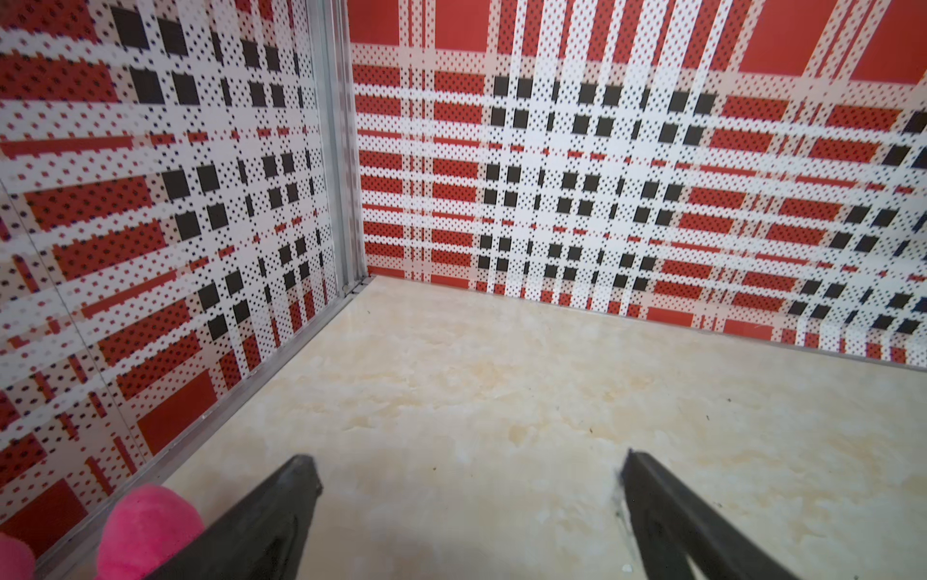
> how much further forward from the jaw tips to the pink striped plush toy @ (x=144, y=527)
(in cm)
2.2 centimeters or so.
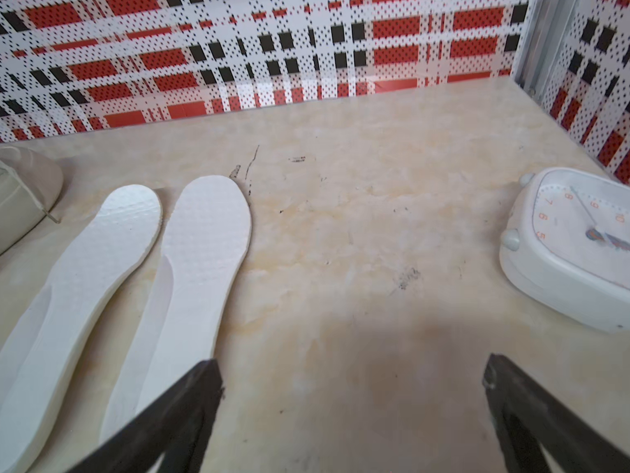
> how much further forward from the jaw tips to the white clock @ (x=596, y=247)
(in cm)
7.9 centimeters or so.
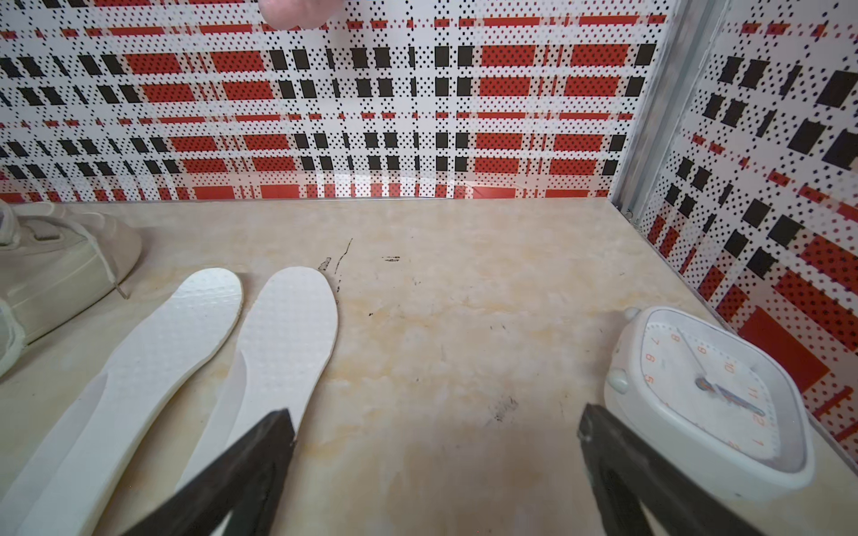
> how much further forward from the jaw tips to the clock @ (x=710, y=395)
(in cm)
5.8 centimeters or so.
